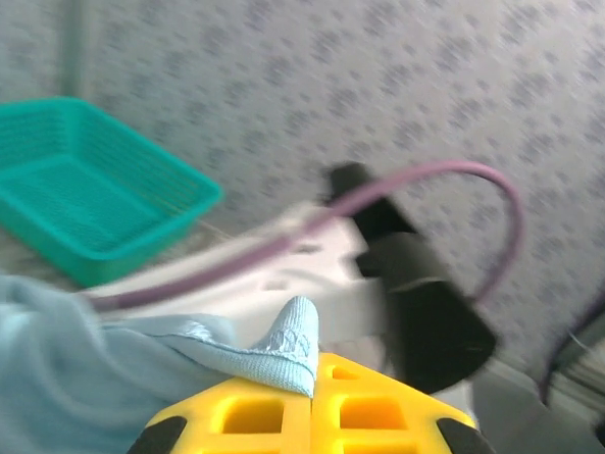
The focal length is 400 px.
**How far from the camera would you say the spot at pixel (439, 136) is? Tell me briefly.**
Approximately 0.610 metres.

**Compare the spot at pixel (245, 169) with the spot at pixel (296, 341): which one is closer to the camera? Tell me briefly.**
The nearer one is the spot at pixel (296, 341).

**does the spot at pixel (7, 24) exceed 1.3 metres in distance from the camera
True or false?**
false

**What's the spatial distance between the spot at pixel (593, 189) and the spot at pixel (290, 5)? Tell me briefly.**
My estimate is 0.523 metres.

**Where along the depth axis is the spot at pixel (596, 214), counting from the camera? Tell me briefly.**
Around 0.597 metres.

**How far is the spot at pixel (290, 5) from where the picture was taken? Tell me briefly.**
0.585 metres, roughly.

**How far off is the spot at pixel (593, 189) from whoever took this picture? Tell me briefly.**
It's roughly 0.582 metres from the lens.

